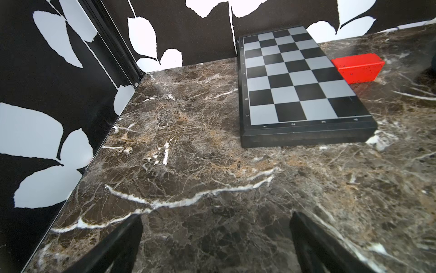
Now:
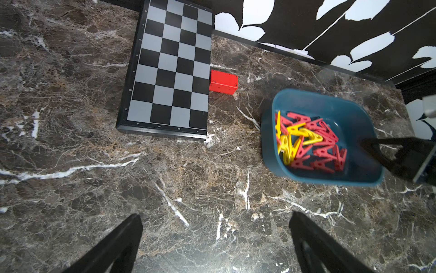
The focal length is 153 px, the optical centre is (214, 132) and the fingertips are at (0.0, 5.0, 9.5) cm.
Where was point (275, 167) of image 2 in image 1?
out of view
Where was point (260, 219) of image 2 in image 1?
out of view
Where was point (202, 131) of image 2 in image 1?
[364, 118]
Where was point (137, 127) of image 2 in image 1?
[265, 130]
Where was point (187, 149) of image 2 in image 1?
[344, 157]
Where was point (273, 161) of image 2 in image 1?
out of view
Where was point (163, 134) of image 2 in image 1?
[302, 135]
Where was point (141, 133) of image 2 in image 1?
[269, 142]
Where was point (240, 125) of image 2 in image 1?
[422, 110]
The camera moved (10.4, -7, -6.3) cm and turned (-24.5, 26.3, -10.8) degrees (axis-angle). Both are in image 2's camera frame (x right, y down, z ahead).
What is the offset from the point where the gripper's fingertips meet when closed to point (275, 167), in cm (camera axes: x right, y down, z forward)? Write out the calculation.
Same point in image 1: out of view, so can't triangulate
Depth by eye ≈ 27.6 cm
Right of the camera ≈ 11.1 cm
Down from the camera ≈ 5.9 cm
Offset = (right, down, depth) - fingertips = (11.1, 5.9, 27.6) - (0.0, 5.0, 9.5) = (11.1, 0.9, 18.1) cm
Between the fingers? no
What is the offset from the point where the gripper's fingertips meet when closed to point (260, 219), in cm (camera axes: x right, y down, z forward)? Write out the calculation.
Same point in image 1: out of view, so can't triangulate
Depth by eye ≈ 28.6 cm
Right of the camera ≈ 8.7 cm
Down from the camera ≈ 15.1 cm
Offset = (right, down, depth) - fingertips = (8.7, 15.1, 28.6) - (0.0, 5.0, 9.5) = (8.7, 10.1, 19.1) cm
Between the fingers? no
